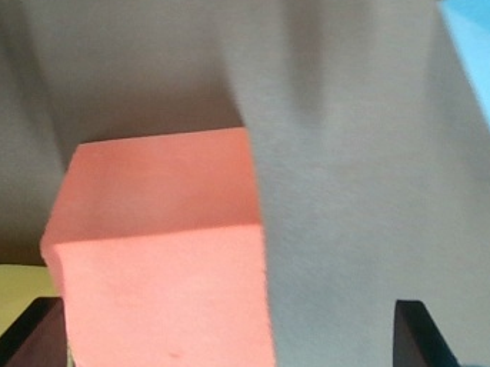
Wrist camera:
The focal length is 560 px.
Q: How far above or below the gripper's pointing line is the block in the wrist camera image in m?
A: 0.027 up
Q: Looking at the image, does the block sit to the right of the end effector? (yes/no)
A: No
Q: how far away is the block from the camera in this shot
(in m) Leave out the unit.
A: 0.147
